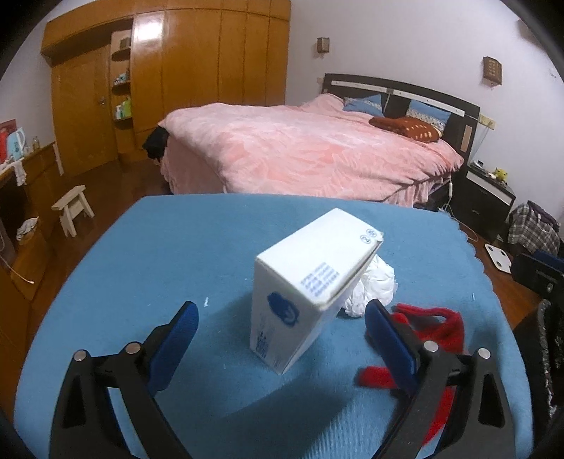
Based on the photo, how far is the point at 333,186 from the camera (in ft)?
1.597

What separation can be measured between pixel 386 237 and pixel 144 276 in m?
0.299

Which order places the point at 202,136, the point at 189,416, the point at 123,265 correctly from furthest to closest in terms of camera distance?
the point at 202,136, the point at 123,265, the point at 189,416

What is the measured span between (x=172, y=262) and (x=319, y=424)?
0.206 m

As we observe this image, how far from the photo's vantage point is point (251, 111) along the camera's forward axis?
123.0 centimetres

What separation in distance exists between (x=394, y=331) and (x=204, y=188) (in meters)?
0.670

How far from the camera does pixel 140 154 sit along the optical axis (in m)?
2.186

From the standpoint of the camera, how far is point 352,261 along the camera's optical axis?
0.080 meters

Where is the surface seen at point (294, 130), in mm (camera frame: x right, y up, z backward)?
(36, 308, -553)

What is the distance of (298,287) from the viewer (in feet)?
0.227

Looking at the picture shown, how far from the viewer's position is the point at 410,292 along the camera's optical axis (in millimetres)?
194

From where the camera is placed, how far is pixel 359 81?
185.1 centimetres

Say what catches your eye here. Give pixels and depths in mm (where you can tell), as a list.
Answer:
- white carton box [310, 293]: 68 mm
- blue table [158, 254]: 219 mm
- crumpled white tissue [375, 286]: 160 mm
- small stool [72, 208]
- red cloth [440, 327]: 126 mm

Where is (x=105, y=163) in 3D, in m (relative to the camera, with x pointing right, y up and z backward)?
(-2.530, 1.103, -2.164)

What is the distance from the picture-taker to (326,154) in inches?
20.57

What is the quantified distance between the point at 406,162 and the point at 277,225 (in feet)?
2.311

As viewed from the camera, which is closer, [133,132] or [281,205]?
[281,205]

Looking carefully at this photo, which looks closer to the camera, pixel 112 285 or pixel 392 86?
pixel 112 285
